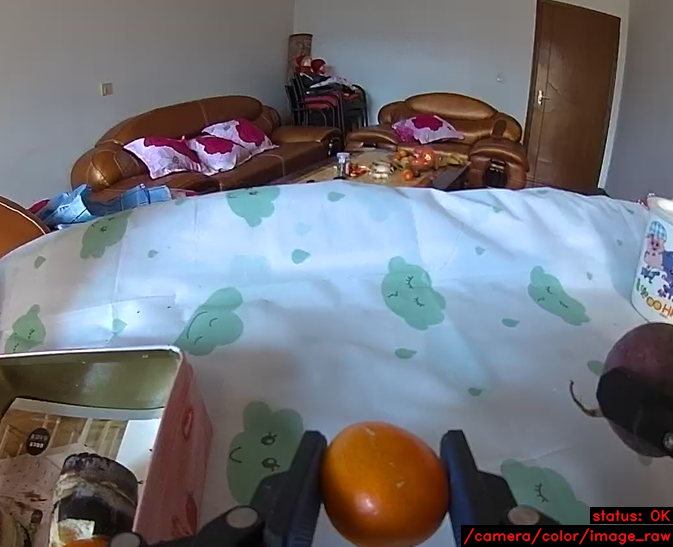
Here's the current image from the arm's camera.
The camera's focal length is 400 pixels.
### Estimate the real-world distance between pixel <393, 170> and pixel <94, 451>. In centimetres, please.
As the crow flies, pixel <393, 170> to pixel <94, 451> is 191.9 cm.

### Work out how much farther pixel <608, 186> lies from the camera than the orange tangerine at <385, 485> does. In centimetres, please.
Relative to the camera, pixel <608, 186> is deeper than the orange tangerine at <385, 485> by 327.5 cm.

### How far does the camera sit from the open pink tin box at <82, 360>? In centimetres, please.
Measured from the camera, the open pink tin box at <82, 360> is 17.4 cm away.

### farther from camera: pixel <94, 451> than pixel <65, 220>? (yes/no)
no

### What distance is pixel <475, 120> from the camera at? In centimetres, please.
The camera sees pixel <475, 120> at a depth of 334.5 cm.

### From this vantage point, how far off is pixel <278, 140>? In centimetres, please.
The scene depth at pixel <278, 140> is 326.7 cm.

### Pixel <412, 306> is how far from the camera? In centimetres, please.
Pixel <412, 306> has a depth from the camera of 28.2 cm.

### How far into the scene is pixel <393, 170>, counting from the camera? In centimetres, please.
Looking through the camera, pixel <393, 170> is about 194.1 cm away.

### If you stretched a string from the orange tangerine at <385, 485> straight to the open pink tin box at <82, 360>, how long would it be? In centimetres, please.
The direct distance between the orange tangerine at <385, 485> and the open pink tin box at <82, 360> works out to 17.1 cm.

